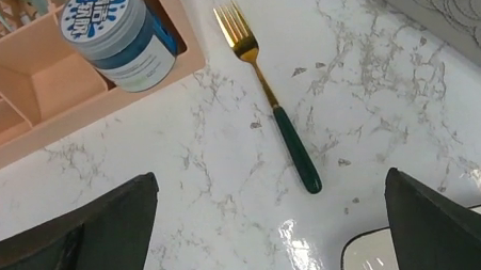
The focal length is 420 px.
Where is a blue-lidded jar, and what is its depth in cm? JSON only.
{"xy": [108, 22], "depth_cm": 29.6}
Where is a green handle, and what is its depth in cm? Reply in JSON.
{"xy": [306, 170], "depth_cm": 35.5}
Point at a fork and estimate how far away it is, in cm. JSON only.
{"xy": [238, 33], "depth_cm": 39.1}
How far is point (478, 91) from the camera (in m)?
0.351
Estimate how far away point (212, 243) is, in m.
0.371
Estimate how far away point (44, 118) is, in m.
0.391
